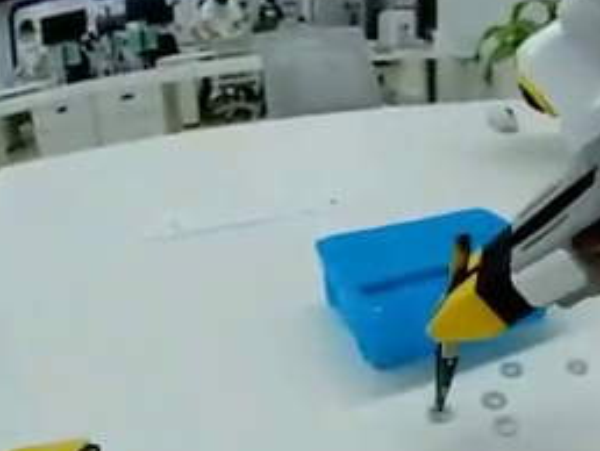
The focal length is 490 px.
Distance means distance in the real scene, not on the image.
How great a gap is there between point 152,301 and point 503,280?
13.14 inches

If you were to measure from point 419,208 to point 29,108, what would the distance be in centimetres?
254.4

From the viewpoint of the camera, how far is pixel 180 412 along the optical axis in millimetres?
307

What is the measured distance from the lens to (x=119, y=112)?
8.234 feet

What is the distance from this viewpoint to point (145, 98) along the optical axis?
2519mm

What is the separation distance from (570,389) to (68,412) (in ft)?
1.147

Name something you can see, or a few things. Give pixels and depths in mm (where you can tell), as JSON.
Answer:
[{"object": "washers", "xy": [494, 401], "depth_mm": 284}, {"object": "plant", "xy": [512, 36]}]

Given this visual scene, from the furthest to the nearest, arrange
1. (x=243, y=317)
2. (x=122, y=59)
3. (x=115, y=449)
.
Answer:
(x=122, y=59) → (x=243, y=317) → (x=115, y=449)

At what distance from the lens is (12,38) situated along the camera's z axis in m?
5.134

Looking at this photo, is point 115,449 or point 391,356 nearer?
point 115,449

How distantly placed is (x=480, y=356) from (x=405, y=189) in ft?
1.147

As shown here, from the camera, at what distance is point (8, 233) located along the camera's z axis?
2.083 feet

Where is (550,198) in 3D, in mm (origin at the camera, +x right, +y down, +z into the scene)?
(124, -13, 221)

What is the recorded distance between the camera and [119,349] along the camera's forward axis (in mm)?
375

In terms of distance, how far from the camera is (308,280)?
0.453 meters

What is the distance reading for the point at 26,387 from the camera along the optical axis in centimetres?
33.4

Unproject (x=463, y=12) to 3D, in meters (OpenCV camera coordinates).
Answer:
(1.162, -1.568, 3.203)

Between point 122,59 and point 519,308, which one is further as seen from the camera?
point 122,59
